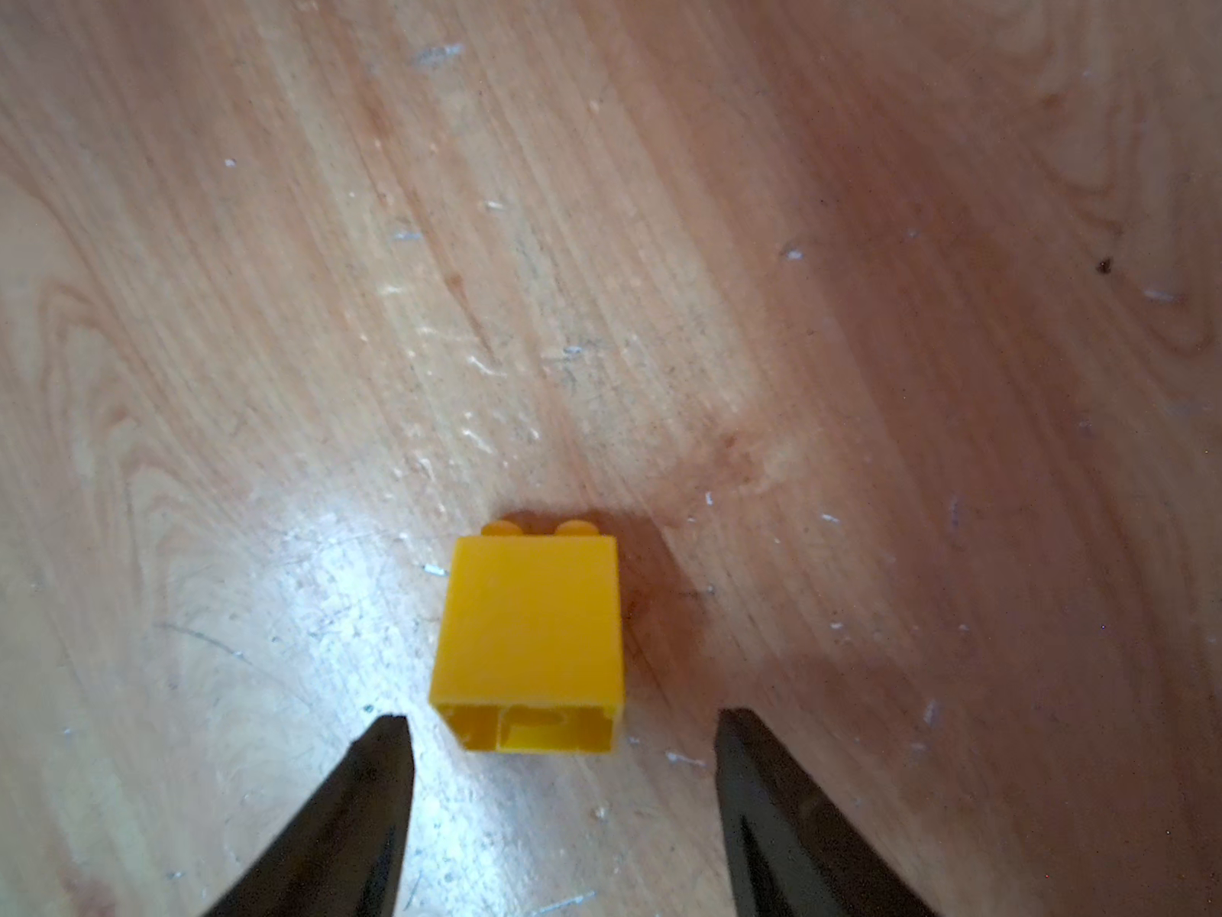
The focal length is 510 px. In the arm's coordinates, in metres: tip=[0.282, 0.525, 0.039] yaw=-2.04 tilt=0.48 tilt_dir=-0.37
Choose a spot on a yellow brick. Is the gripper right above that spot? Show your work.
Yellow brick: at (527, 620)
Spot straight below the gripper: (570, 691)
Error right in the picture ~ -0.007 m
Error up in the picture ~ 0.022 m
Picture right, in the arm's axes = (cos(yaw), sin(yaw)) = (cos(-2.04), sin(-2.04)) = (-0.452, -0.892)
Picture up, in the arm's axes = (-sin(yaw), cos(yaw)) = (0.892, -0.452)
Move = error right * picture right + error up * picture up = -0.007 * (-0.452, -0.892) + 0.022 * (0.892, -0.452) = (0.023, -0.004) m
Goal = tip + move = (0.282, 0.525) + (0.023, -0.004) = (0.305, 0.521) m
Distance to move = sqrt(0.023**2 + (-0.004)**2) = 0.023 m
Lined up (within 0.02 m)? 0.023 >= 0.02, so no
